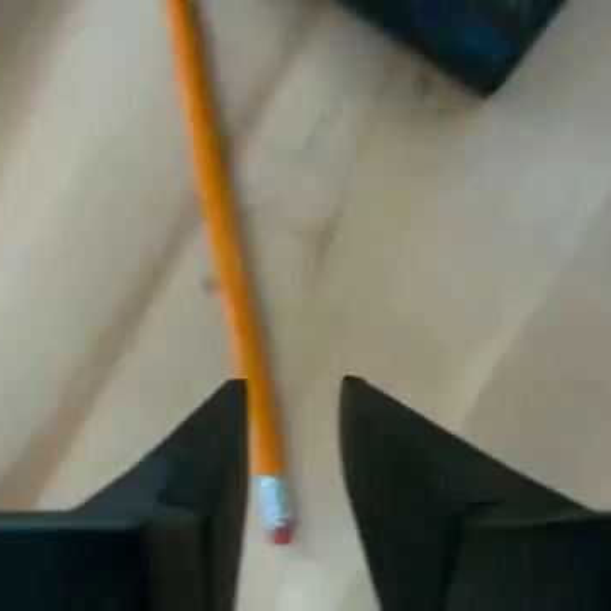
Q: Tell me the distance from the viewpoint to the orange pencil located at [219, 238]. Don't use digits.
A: six inches
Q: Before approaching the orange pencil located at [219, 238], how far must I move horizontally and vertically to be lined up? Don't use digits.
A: one inch left; one inch up
